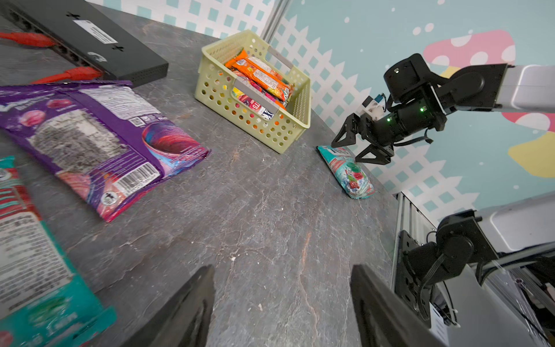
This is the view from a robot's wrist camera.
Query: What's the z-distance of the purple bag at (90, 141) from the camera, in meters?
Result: Measured from the camera, the purple bag at (90, 141) is 0.186 m away.
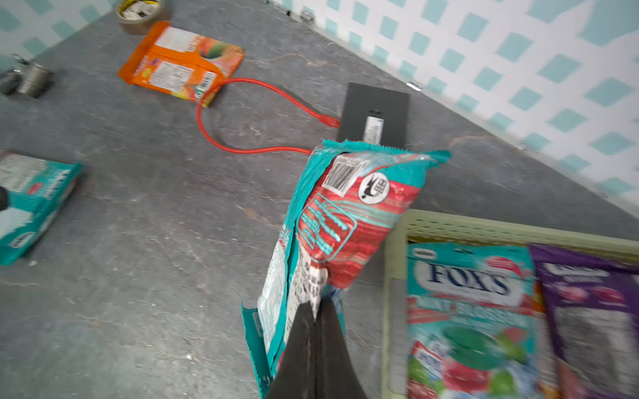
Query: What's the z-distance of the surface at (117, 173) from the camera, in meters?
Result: Measured from the camera, the surface at (117, 173) is 0.332 m away.
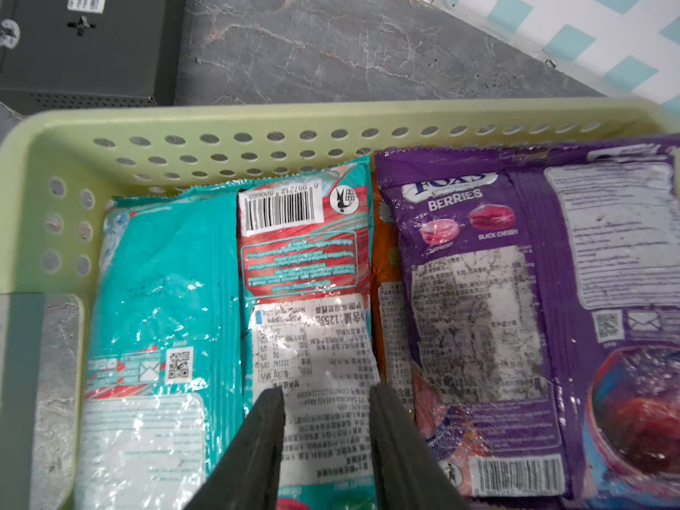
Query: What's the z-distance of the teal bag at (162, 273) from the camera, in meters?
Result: Measured from the camera, the teal bag at (162, 273) is 0.117 m away.
